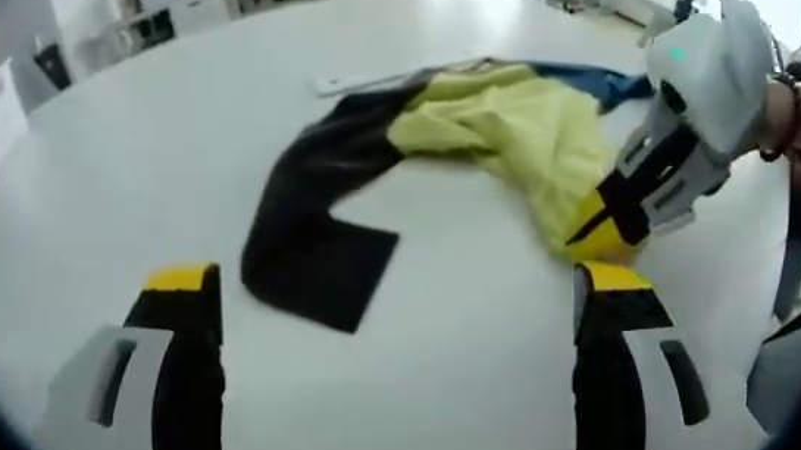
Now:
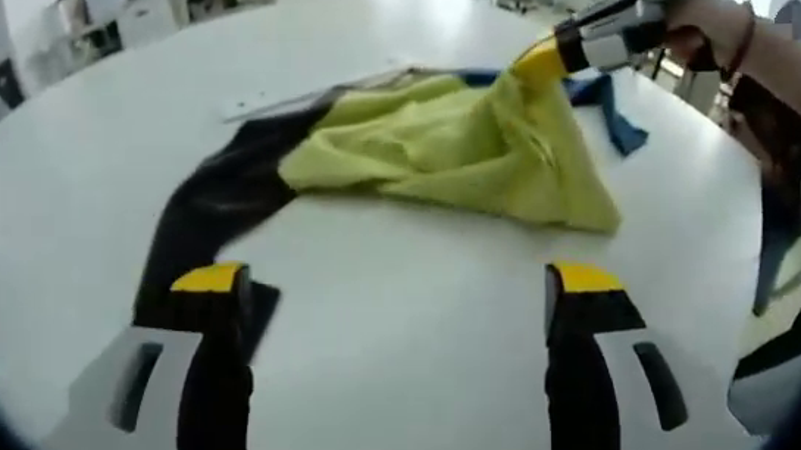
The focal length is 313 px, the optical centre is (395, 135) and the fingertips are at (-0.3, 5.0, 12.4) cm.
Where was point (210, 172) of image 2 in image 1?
[318, 139]
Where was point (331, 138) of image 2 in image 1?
[432, 111]
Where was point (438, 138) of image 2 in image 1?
[523, 117]
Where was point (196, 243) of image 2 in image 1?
[308, 201]
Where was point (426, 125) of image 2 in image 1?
[511, 106]
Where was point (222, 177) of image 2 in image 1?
[329, 143]
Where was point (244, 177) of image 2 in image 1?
[352, 142]
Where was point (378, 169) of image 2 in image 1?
[475, 139]
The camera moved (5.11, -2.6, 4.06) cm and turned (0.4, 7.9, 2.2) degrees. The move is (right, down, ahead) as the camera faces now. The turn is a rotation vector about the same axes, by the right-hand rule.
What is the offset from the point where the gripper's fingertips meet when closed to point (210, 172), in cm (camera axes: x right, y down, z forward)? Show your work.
Same point in image 1: (318, 139)
Lens distortion: too large to triangulate
Depth ≈ 24.6 cm
Right of the camera ≈ -16.7 cm
Down from the camera ≈ 3.4 cm
Offset = (right, down, depth) - fingertips = (-16.7, 3.4, 24.6) - (-0.3, 5.0, 12.4) = (-16.4, -1.6, 12.2) cm
Would the fingertips close on that exact spot? no
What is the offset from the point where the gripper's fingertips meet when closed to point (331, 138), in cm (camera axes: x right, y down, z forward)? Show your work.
Same point in image 1: (432, 111)
Lens distortion: small
With the camera's turn undone = (432, 111) rotated by (-0.4, -7.9, -2.2) degrees = (388, 113)
Parallax in x = 388 - 331 = 57 px
Pixels from centre = 388 - 395 = -7 px
Depth = (focal length * move right - pixels from centre * move ahead) / parallax = (313 * 5.11 - (-7) * 4.06) / 57 = (1599.43 - (-28.42)) / 57 = 1627.85 / 57 = 28.6 cm
Right of the camera = (x - centre x) * depth / focal length = (331 - 395) * 28.6 / 313 = -5.8 cm
Down from the camera = (y - centre y) * depth / focal length = (138 - 135) * 28.6 / 313 = 0.3 cm
Offset = (right, down, depth) - fingertips = (-5.8, 0.3, 28.6) - (-0.3, 5.0, 12.4) = (-5.5, -4.7, 16.2) cm
Would the fingertips close on that exact spot? no
